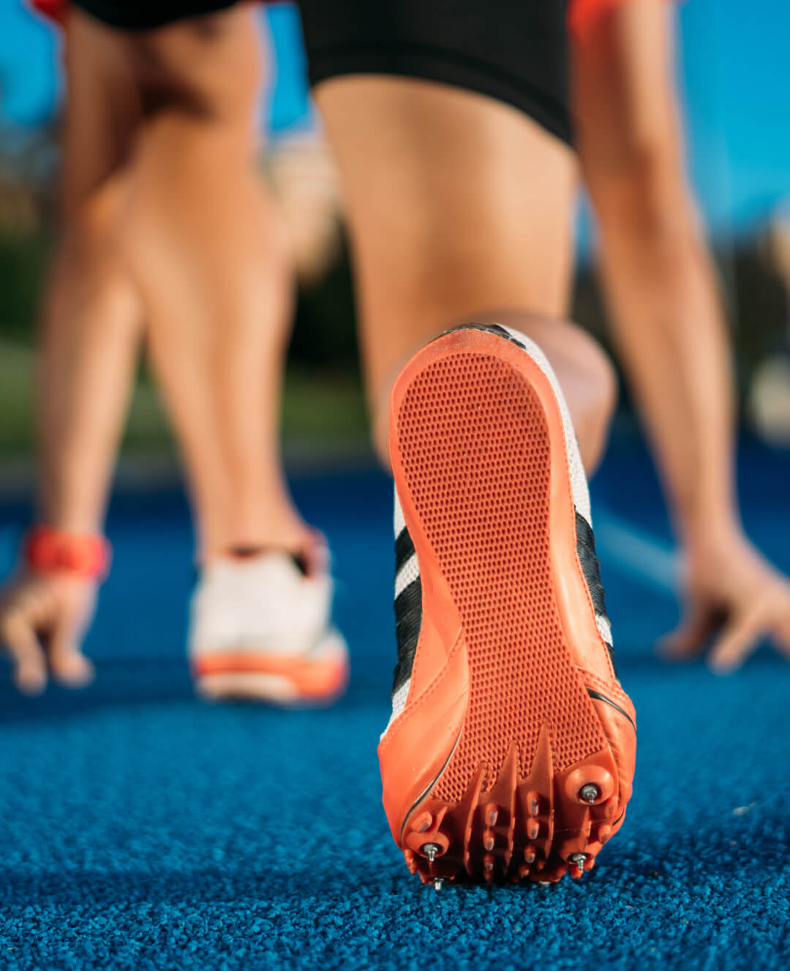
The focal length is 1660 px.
Input: The orange running spike shoe located at (499, 627): how wide? Report lengths in millimetres. Reply in plain English.
Output: Roughly 90 millimetres.
Input: How much is the width of the white running shoe located at (266, 628)? Report lengths in millimetres. Reply in plain English.
Output: Around 116 millimetres across.
Input: How much does the red wristband located at (67, 553) measure along its longest side? Report lengths in millimetres. Reply in plain English.
Output: Somewhere around 63 millimetres.
Input: distance from the red wristband located at (67, 553) to the white running shoe located at (266, 628)? Report lengths in millimetres. Reply in plain English.
Output: I get 206 millimetres.
